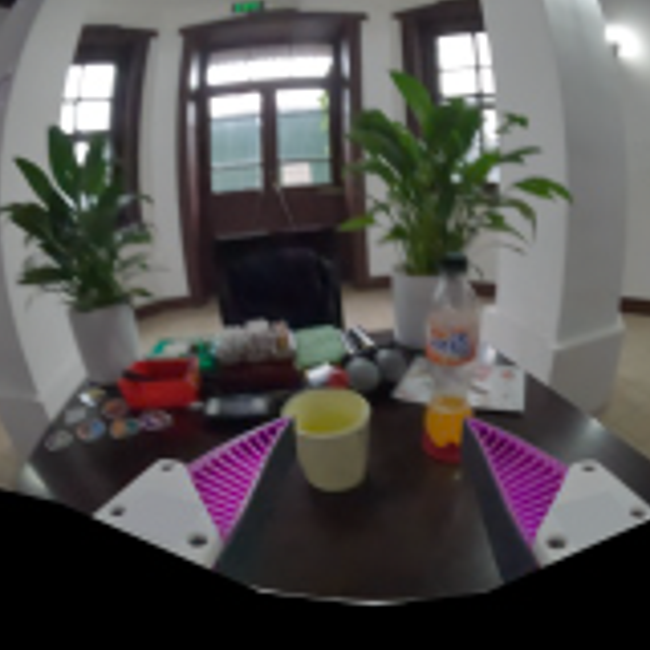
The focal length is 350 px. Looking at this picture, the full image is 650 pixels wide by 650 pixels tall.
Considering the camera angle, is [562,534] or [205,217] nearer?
[562,534]

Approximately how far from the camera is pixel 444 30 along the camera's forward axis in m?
2.969

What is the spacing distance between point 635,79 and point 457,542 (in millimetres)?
3708

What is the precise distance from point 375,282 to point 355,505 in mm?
3734

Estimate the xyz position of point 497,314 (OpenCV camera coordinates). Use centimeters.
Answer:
(75.7, -3.2, 144.1)

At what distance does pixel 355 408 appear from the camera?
34.5 centimetres

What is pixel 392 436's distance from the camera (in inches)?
16.04

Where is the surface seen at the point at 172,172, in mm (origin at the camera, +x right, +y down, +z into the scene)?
(-1757, -1610, 3427)

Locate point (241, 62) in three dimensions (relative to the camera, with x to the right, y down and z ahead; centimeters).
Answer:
(-114.4, -306.9, 332.8)

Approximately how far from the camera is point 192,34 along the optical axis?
9.282ft

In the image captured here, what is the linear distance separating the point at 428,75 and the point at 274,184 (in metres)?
2.292

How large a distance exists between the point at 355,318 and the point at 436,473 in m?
2.676

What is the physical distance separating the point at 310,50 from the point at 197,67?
1.420 m

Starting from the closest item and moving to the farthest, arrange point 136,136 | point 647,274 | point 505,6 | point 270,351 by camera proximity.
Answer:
point 270,351, point 505,6, point 647,274, point 136,136

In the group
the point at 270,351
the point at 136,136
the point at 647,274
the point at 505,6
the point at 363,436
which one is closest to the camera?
the point at 363,436

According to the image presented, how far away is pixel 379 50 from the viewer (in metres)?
3.173

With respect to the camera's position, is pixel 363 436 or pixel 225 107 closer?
pixel 363 436

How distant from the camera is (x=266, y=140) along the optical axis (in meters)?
3.686

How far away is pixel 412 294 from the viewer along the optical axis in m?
0.608

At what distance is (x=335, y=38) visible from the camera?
3302mm

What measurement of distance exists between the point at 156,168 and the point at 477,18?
4.084m

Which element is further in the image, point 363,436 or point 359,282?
point 359,282

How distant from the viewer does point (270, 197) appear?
3898mm
